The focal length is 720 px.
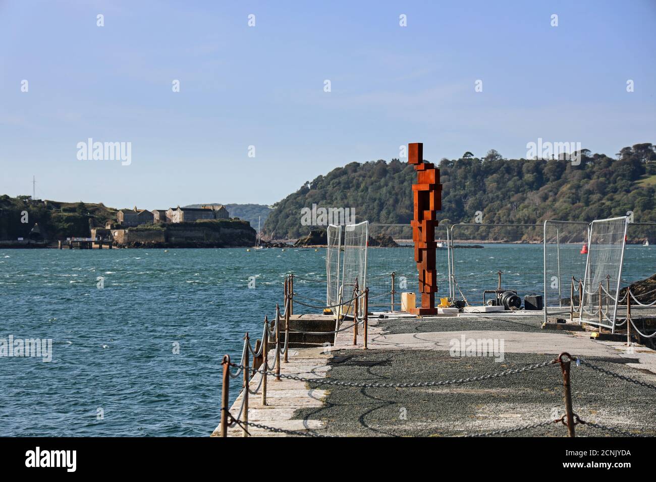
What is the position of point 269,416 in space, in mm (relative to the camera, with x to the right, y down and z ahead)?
(-887, 2668, 11023)

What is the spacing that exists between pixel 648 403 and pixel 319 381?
531 cm

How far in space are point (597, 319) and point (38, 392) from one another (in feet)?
55.3

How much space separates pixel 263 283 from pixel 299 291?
12920mm

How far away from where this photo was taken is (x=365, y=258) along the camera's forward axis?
2086cm

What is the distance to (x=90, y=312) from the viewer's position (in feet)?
164

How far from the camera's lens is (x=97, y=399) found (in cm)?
2130

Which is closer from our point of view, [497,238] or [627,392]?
[627,392]

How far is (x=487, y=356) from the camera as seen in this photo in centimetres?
1541

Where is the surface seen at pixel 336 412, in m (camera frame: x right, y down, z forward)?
(0.13, 2.64, 11.15)

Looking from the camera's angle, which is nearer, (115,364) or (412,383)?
(412,383)

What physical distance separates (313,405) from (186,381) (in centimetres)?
1285

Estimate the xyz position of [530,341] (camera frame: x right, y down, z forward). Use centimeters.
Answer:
(495, 247, 1775)

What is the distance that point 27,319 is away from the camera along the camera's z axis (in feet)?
153

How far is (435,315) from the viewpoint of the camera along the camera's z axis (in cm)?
2348

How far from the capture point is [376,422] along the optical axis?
1047cm

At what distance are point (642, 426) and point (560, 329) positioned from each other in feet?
33.7

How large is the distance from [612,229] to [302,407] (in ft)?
37.2

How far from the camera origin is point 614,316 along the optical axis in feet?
61.3

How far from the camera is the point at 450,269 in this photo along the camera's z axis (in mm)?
25250

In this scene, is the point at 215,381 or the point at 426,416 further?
the point at 215,381
